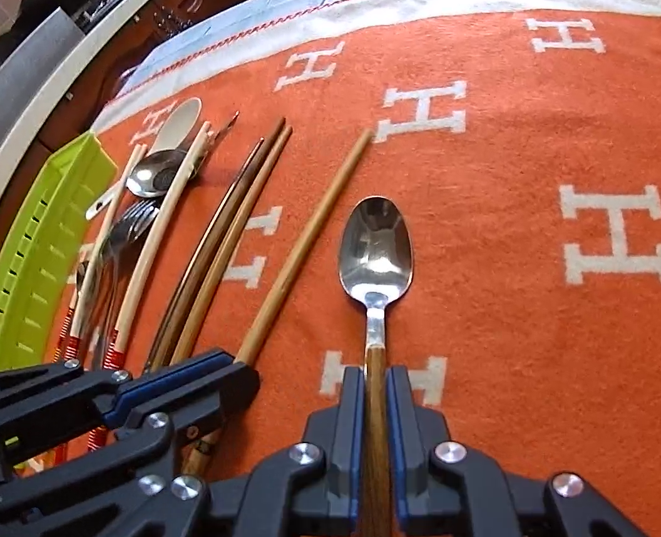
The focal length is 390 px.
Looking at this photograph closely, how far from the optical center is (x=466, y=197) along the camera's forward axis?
14.8cm

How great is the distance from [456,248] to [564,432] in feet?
0.255

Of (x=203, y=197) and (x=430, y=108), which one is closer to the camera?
(x=430, y=108)

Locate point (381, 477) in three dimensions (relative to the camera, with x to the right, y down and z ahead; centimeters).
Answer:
(1.4, 6.3, 10.3)

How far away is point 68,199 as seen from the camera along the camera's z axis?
0.262m

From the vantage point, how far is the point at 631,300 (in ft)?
0.334

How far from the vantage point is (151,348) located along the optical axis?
0.582 ft

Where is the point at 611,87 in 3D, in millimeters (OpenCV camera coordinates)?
(141, -96, 141)

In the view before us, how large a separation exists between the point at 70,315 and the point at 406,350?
24.1 centimetres

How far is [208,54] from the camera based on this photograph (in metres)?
0.348

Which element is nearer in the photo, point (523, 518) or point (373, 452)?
point (523, 518)

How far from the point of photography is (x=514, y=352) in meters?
0.114

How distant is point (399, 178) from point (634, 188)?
104mm

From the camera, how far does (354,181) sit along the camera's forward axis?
17.6 centimetres

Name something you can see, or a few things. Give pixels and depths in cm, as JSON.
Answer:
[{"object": "wooden-handled spoon", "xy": [375, 255], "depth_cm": 14.8}]

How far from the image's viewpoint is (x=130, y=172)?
252mm

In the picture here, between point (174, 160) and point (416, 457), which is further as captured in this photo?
point (174, 160)
